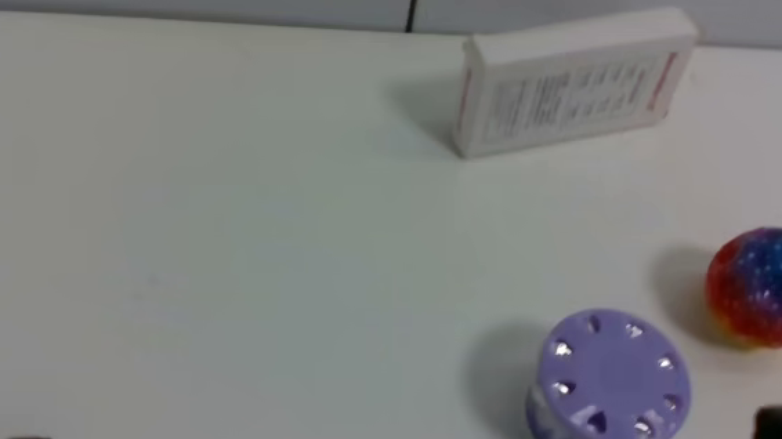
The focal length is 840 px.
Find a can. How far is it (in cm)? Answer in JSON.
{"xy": [608, 391], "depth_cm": 39.5}
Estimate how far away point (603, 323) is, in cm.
41.2
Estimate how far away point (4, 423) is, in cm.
40.5
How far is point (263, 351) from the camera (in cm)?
44.5
